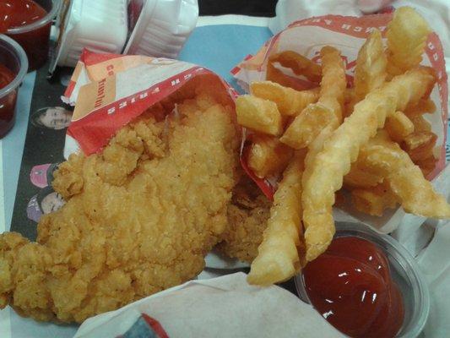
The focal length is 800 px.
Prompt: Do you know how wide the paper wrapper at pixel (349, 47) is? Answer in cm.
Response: That'd be about 10.7 cm.

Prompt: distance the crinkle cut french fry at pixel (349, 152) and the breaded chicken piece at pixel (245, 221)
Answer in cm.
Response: Roughly 8.0 cm.

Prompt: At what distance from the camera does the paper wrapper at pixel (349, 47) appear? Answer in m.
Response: About 0.415 m from the camera.

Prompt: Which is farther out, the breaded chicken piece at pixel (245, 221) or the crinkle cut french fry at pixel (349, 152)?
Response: I think the breaded chicken piece.

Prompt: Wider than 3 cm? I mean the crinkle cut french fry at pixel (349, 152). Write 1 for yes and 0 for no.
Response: 0

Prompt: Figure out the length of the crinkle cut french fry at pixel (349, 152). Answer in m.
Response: Best guess, 0.092 m.

